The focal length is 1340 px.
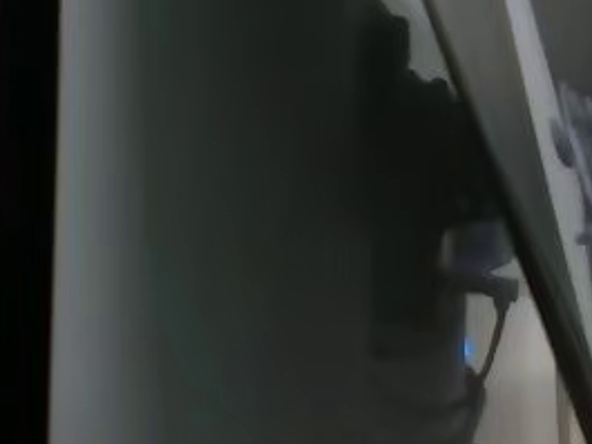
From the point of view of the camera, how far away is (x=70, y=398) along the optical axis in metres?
0.199

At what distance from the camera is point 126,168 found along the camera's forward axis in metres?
0.215

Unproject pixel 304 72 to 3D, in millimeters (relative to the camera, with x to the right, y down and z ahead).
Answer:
(2, -31, 278)

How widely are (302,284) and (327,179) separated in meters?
0.026

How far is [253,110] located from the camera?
0.839ft

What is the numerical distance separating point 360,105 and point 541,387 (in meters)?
0.155

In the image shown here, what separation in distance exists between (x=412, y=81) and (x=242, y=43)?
9.0 centimetres

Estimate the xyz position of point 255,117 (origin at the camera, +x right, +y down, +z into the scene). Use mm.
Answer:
(-8, -20, 256)

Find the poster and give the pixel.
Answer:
(573, 143)

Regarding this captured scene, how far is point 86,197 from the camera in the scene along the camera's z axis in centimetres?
20.5

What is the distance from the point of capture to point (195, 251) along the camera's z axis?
233 mm

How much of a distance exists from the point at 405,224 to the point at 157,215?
0.114 m

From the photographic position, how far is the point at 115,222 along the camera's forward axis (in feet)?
0.694

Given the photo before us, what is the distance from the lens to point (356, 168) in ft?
0.980

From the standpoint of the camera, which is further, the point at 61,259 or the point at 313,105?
the point at 313,105

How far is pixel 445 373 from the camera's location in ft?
1.129

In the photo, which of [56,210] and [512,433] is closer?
[56,210]

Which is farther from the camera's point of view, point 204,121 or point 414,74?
point 414,74
